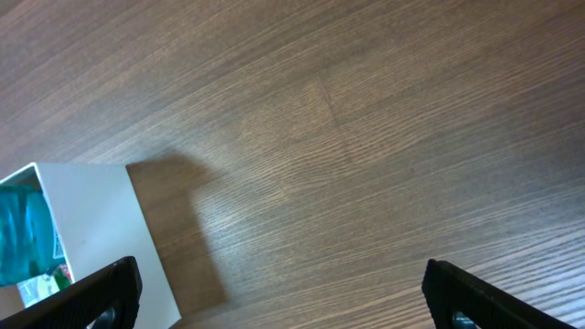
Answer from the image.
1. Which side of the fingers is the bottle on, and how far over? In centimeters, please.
20.3 to the left
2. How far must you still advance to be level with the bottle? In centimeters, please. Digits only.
10.7
